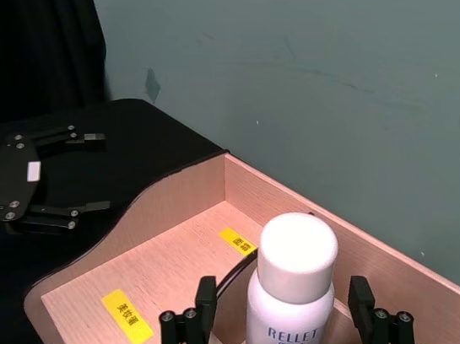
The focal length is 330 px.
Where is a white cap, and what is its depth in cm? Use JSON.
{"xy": [299, 243], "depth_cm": 14.5}
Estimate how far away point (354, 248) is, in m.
0.238
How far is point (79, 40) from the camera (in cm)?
78.9
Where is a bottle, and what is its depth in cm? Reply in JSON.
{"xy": [289, 287], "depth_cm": 14.3}
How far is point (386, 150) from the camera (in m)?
0.375
